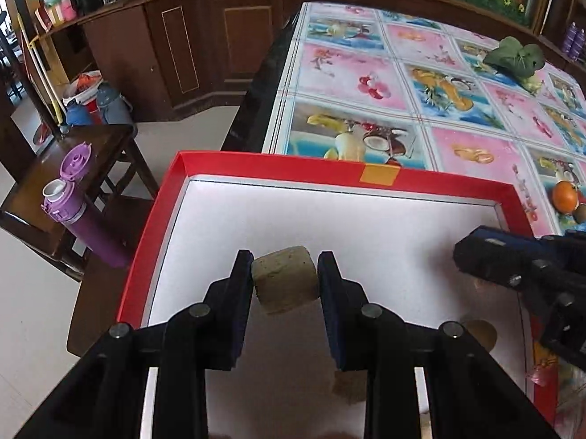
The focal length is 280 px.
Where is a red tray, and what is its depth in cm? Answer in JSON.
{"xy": [378, 178], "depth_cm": 17.6}
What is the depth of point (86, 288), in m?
0.40
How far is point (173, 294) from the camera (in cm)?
13.9
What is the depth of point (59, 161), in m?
0.60
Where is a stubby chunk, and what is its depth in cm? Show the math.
Pixel: (284, 278)
Edges: (256, 289), (315, 270)
Span in pixels = sqrt((315 - 256)^2 + (289 - 270)^2) = 62 px
Actual span ≈ 2.5 cm
Distance = focal length * actual span / span in pixels = 280 * 2.5 / 62 = 11.3 cm
